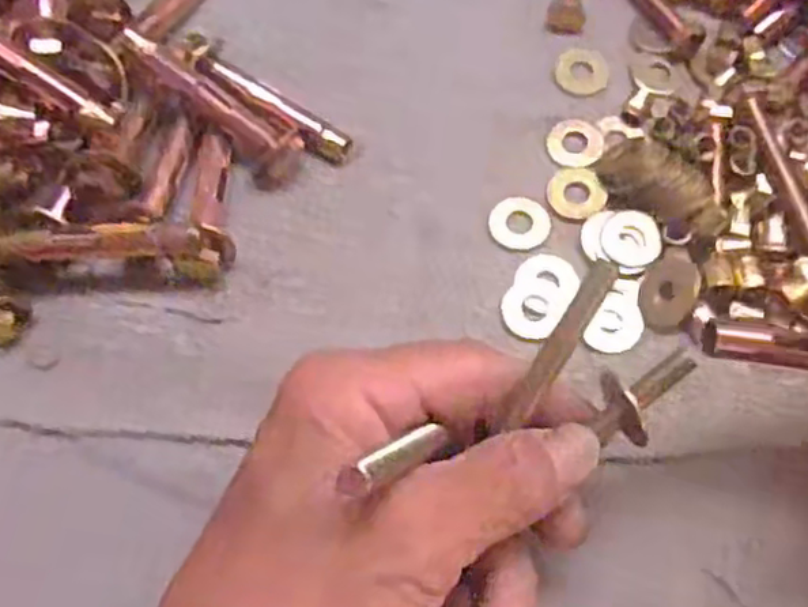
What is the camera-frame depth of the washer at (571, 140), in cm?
31.0
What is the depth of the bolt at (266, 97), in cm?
29.5
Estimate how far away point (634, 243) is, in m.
0.288
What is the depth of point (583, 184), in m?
0.298
